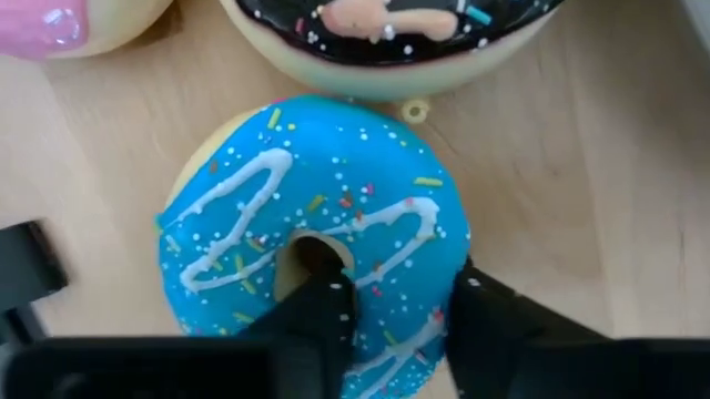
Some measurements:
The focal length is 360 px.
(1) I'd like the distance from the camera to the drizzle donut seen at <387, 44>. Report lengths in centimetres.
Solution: 7.5 centimetres
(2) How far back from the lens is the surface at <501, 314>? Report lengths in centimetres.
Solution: 6.6 centimetres
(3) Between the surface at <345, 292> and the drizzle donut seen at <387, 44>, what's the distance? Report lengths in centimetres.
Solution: 5.4 centimetres
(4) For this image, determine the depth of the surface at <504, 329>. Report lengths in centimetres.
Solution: 6.2 centimetres
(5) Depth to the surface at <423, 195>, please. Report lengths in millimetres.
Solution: 78 millimetres
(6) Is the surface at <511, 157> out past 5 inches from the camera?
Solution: no
